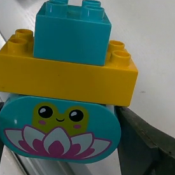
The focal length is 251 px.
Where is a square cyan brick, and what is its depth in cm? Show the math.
Position in the image: (72, 32)
Endpoints: (35, 24), (109, 35)
Size in the image = √((109 - 35)² + (35 - 24)²) = 75 px
Physical size ≈ 3.2 cm
Depth = focal length × physical size / size in the image = 251 × 3.2 / 75 = 10.7 cm
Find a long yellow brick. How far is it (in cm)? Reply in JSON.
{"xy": [67, 78], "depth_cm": 11.3}
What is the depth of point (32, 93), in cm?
11.6
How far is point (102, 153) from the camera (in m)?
0.130
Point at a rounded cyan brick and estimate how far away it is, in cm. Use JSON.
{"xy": [60, 137], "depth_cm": 12.6}
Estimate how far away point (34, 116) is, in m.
0.120
